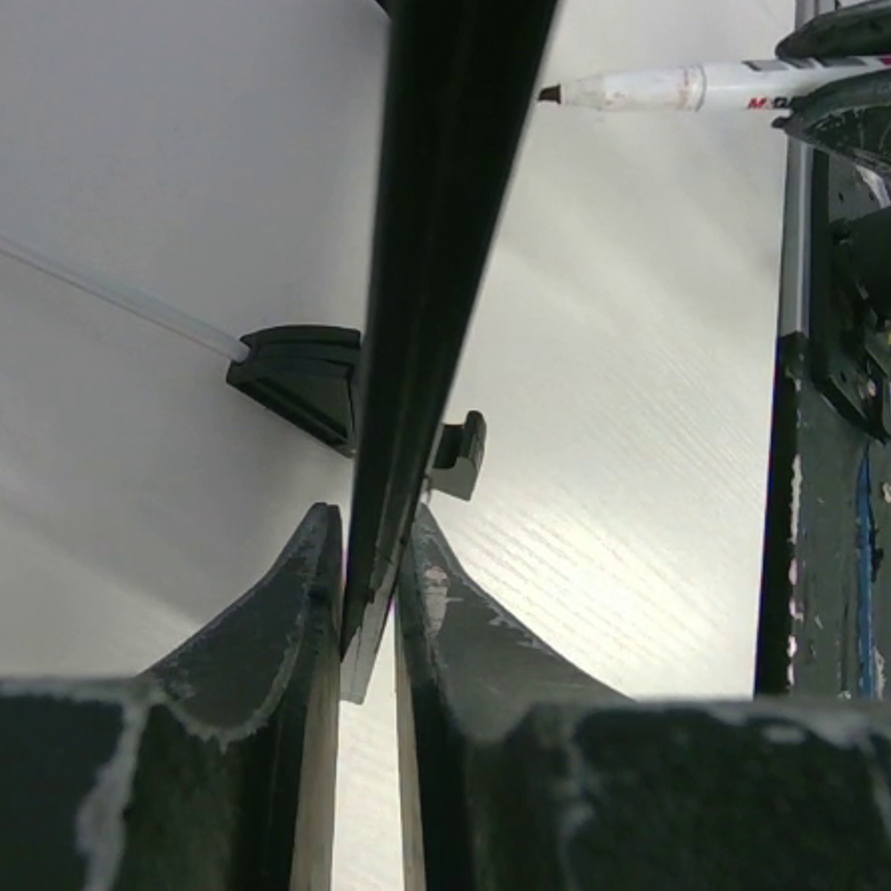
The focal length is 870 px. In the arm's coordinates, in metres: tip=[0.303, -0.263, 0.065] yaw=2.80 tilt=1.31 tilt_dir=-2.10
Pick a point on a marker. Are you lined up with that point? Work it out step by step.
Marker: pixel (755, 85)
Going straight down, the gripper lands at: (214, 575)
Gap right in the image: about 0.061 m
Gap up in the image: about 0.089 m
Image right, in the arm's axes = (cos(yaw), sin(yaw)) = (cos(2.80), sin(2.80)) = (-0.942, 0.335)
Image up, in the arm's axes = (-sin(yaw), cos(yaw)) = (-0.335, -0.942)
Move = gap right * image right + gap up * image up = 0.061 * (-0.942, 0.335) + 0.089 * (-0.335, -0.942) = (-0.087, -0.063) m
New position = tip + move = (0.303, -0.263) + (-0.087, -0.063) = (0.216, -0.326) m
Length of the move = sqrt((-0.087)^2 + (-0.063)^2) = 0.107 m
Lined up (within 0.02 m)? 0.107 >= 0.02, so no
